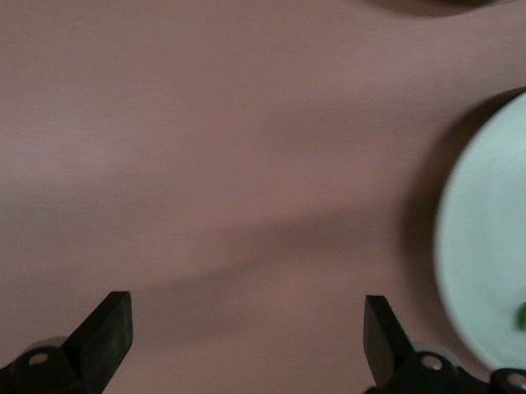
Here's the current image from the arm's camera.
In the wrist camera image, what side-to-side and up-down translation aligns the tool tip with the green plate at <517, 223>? 16.7 cm to the right; 1.6 cm up
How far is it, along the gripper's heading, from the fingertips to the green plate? 9.1 cm
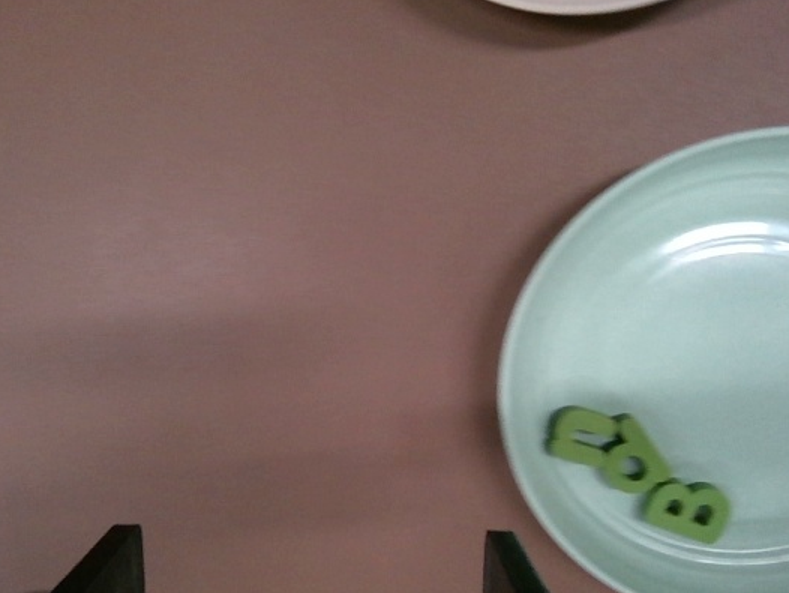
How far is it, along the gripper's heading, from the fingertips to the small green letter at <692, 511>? 8.2 cm
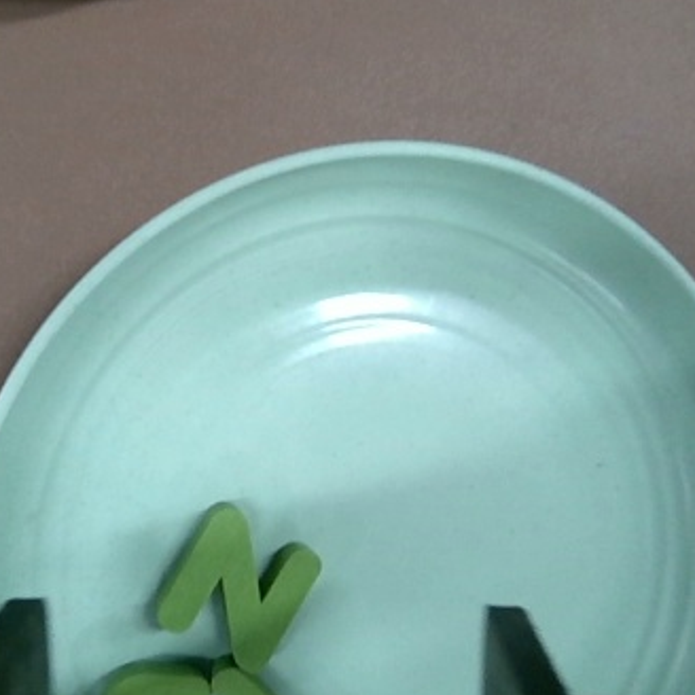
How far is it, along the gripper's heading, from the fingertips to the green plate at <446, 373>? 5.1 cm
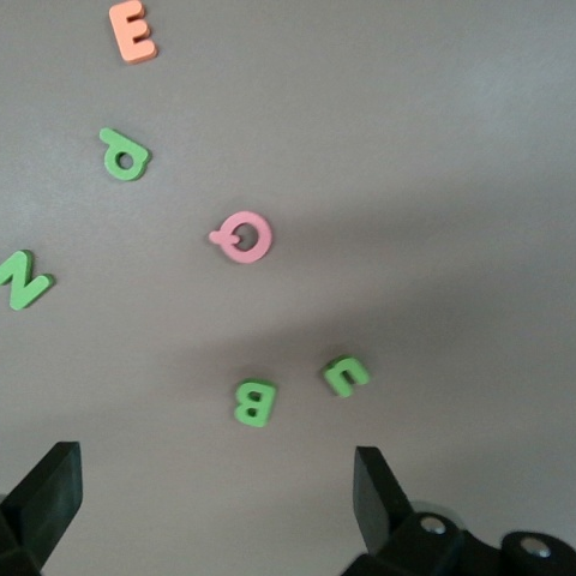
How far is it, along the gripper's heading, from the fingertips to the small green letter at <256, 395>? 16.1 cm
